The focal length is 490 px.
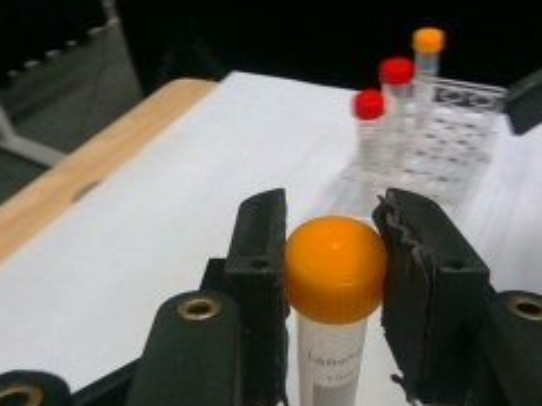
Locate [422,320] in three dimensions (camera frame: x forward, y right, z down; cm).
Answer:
(7.4, 2.3, 1.8)

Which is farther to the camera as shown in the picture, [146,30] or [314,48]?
[146,30]

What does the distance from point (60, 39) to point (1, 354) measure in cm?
228.5

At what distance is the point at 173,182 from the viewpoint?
1.562 feet

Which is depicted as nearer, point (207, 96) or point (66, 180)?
point (66, 180)

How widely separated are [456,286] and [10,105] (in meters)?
2.26

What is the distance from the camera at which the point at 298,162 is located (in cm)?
48.1

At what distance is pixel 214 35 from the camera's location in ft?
4.90

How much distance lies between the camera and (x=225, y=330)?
6.6 cm

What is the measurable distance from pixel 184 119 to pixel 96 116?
55.93 inches

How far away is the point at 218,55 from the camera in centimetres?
153.2

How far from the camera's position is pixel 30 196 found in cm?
51.7

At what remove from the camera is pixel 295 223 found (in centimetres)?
41.4

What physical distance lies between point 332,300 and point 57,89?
224.2 centimetres

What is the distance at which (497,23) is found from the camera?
0.91 metres

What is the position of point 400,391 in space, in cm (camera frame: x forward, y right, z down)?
(29.1, 7.8, 11.4)

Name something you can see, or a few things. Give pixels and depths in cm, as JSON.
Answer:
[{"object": "orange-capped tube", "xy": [334, 318], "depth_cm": 8.6}]

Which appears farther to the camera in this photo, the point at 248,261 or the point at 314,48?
the point at 314,48
